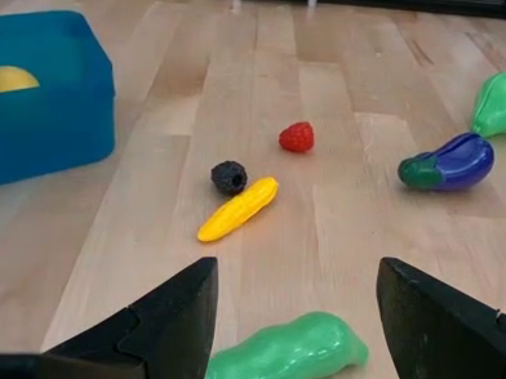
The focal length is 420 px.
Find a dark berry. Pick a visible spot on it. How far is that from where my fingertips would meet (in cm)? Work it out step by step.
Where the fingertips would meet: pixel (299, 275), depth ~ 11.0 cm
Dark berry: pixel (229, 177), depth ~ 27.2 cm
Forward = object depth - fingertip depth = 27.2 - 11.0 = 16.2 cm
Right of the fingertips ~ -3.1 cm
Down from the fingertips ~ -3.6 cm
Total distance = sqrt(forward**2 + right**2 + down**2) = sqrt(16.2**2 + (-3.1)**2 + (-3.6)**2) = 16.9 cm
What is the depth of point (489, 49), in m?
0.522
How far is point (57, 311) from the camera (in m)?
0.210
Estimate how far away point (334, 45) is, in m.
0.489
